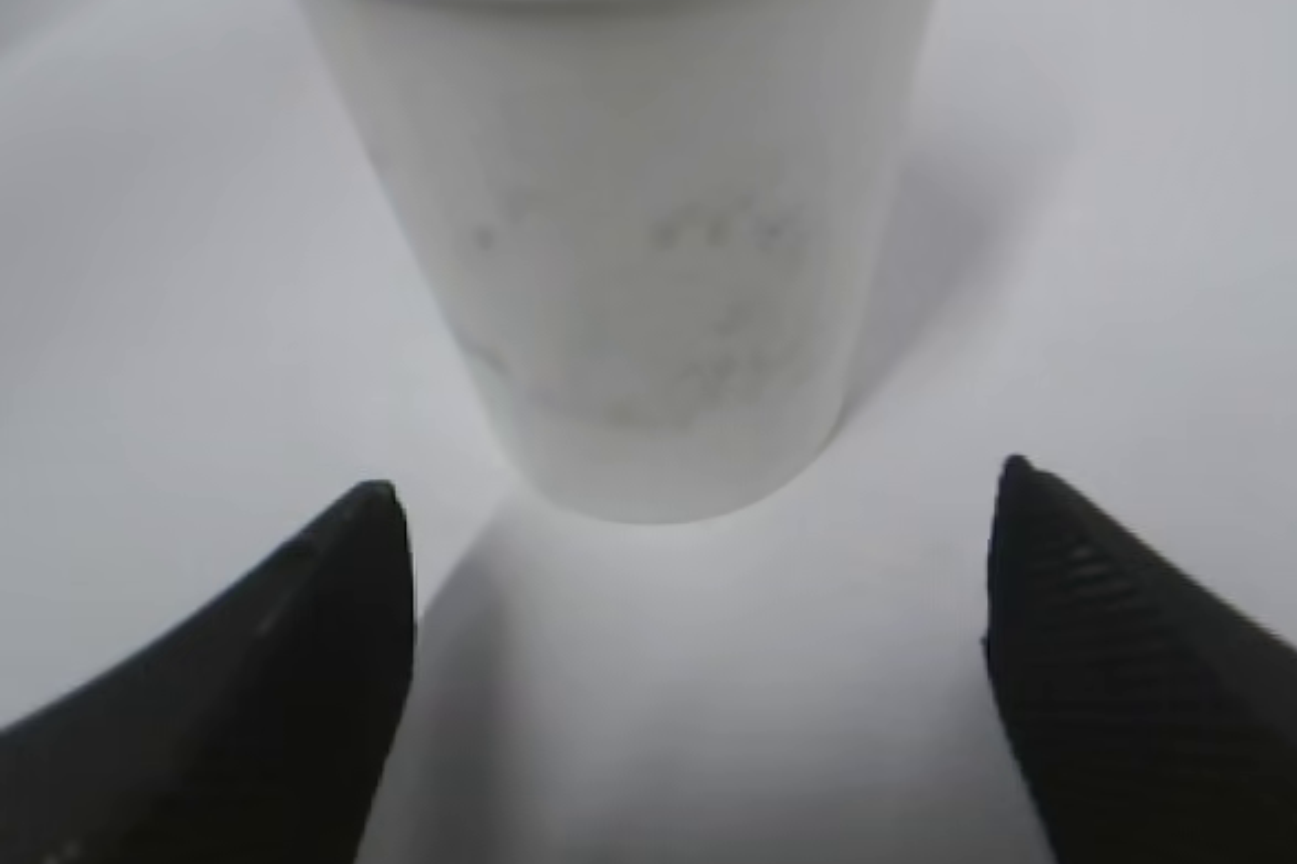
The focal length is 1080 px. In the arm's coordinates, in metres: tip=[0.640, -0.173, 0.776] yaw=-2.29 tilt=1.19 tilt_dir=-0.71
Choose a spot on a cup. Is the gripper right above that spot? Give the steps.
Cup: at (633, 208)
Going straight down, the gripper lands at: (702, 620)
Offset right in the picture ≈ -0.006 m
Offset up in the picture ≈ 0.010 m
Picture right, in the arm's axes = (cos(yaw), sin(yaw)) = (cos(-2.29), sin(-2.29)) = (-0.659, -0.752)
Picture up, in the arm's axes = (-sin(yaw), cos(yaw)) = (0.752, -0.659)
Move = offset right · picture right + offset up · picture up = -0.006 · (-0.659, -0.752) + 0.010 · (0.752, -0.659) = (0.011, -0.002) m
Goal = tip + move = (0.640, -0.173) + (0.011, -0.002) = (0.651, -0.175) m
Length of the move = √(0.011² + (-0.002)²) = 0.011 m
Lined up (within 0.02 m)? 0.011 < 0.02, so yes
